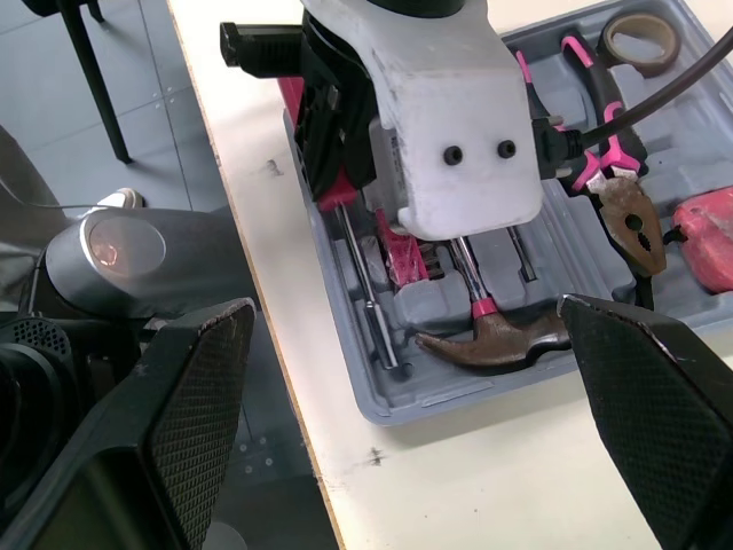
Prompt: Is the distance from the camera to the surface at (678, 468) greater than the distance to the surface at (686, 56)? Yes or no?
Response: no

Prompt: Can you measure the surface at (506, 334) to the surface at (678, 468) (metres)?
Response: about 0.154 m

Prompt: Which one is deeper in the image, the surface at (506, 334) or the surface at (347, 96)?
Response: the surface at (506, 334)

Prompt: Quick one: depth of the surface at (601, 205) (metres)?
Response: about 0.235 m

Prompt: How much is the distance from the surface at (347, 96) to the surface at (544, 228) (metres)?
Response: about 0.132 m

